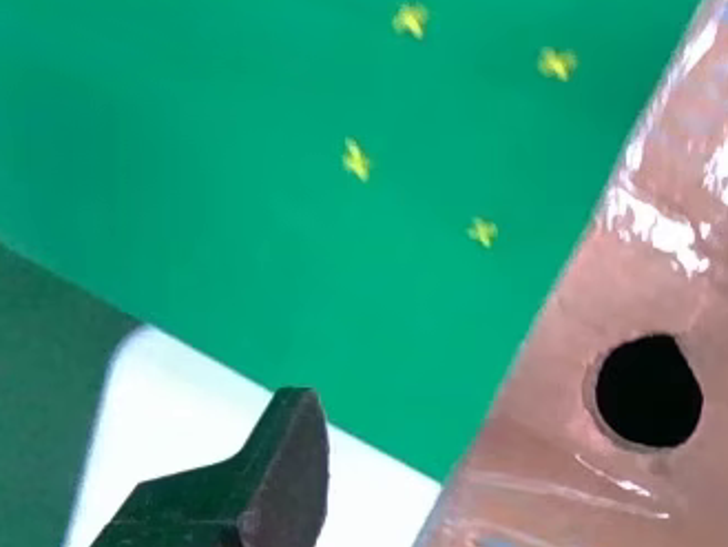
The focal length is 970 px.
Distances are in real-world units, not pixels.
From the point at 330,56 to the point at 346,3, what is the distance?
1.9 centimetres

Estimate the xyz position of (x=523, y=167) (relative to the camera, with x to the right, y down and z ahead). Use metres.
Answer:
(0.056, -0.037, 0.339)

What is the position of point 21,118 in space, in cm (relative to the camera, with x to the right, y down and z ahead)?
(-13.3, -6.1, 43.1)

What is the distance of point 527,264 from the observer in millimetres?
349

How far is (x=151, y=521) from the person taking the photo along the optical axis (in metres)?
0.119

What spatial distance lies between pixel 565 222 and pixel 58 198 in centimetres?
21.7

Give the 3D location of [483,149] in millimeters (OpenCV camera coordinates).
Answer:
(43, -44, 345)

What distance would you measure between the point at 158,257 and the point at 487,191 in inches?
5.85

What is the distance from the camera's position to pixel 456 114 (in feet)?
1.134

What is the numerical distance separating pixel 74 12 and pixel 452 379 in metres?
0.199

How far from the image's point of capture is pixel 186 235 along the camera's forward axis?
41.3cm

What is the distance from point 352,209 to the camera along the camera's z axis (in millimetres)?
375

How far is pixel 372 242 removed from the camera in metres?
0.375

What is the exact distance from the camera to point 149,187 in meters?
0.414

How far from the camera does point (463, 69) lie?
0.340 meters

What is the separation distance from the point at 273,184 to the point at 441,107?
76 millimetres

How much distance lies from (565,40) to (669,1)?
0.120 ft

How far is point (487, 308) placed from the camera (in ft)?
1.186
